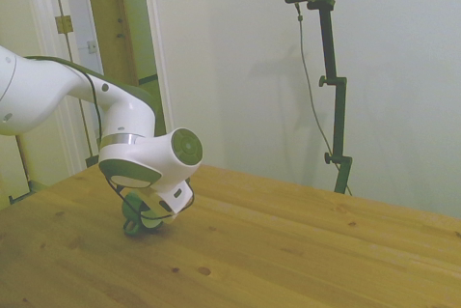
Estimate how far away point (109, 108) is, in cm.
68.9
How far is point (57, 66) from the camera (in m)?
0.564
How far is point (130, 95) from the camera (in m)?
0.688
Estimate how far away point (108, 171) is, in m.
0.641
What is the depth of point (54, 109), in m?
0.538
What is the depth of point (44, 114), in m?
0.517
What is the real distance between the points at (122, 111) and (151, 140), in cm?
7.9
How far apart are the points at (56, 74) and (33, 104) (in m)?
0.069
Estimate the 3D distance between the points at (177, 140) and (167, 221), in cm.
25.6
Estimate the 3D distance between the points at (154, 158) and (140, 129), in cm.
6.0
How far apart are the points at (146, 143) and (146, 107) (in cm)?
7.8
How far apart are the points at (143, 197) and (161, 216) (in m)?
0.057
